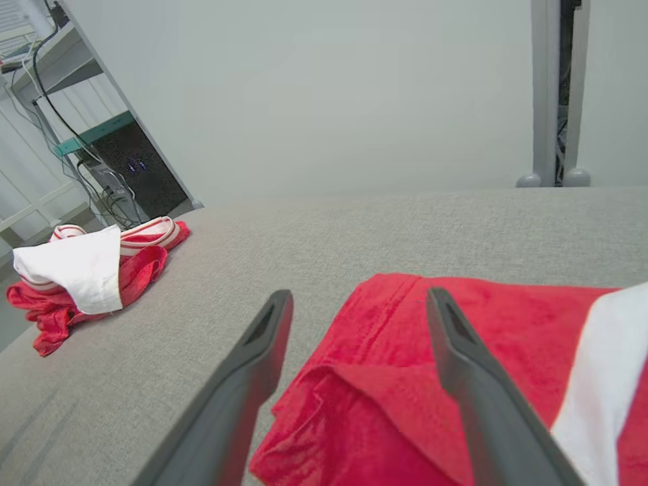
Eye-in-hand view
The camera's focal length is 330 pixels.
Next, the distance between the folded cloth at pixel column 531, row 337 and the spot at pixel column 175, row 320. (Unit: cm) 29.1 cm
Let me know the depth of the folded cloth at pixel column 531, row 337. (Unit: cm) 13.6 cm
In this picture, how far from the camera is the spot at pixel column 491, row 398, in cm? 6.5 cm
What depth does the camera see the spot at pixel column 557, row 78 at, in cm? 43.9 cm
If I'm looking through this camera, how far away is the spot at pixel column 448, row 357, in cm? 8.0 cm
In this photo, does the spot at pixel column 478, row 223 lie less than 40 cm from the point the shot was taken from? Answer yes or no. yes
